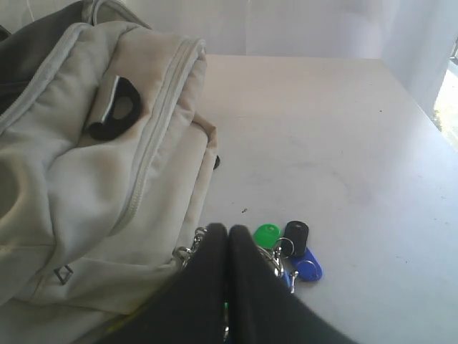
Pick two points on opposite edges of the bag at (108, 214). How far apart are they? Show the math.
Physical size ~ 21.6 cm
Opposite edges: (108, 22), (108, 319)
Size in pixels = 319 - 22 = 297 px
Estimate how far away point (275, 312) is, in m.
0.070
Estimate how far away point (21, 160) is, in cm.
17.4
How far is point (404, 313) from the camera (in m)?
0.254
